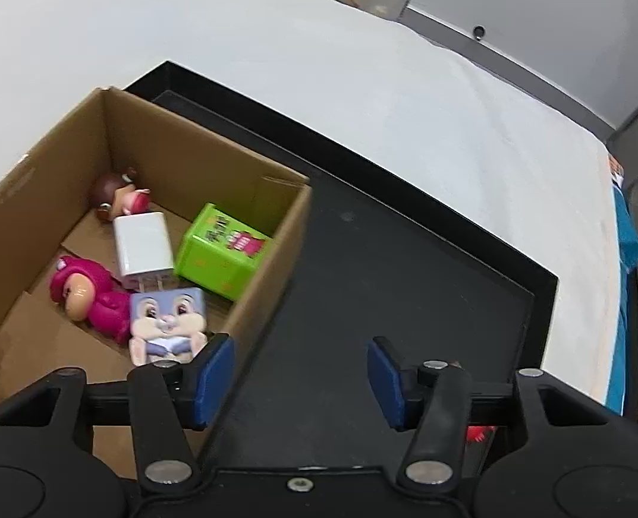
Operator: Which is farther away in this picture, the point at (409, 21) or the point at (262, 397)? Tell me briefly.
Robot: Probably the point at (409, 21).
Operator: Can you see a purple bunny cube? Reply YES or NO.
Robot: YES
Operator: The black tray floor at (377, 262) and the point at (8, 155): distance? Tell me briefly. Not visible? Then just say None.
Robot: About 0.35 meters.
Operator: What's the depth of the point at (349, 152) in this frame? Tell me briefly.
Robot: I'd estimate 0.38 meters.
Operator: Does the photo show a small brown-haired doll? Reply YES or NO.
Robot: YES
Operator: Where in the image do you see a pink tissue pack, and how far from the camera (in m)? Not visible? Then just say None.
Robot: None
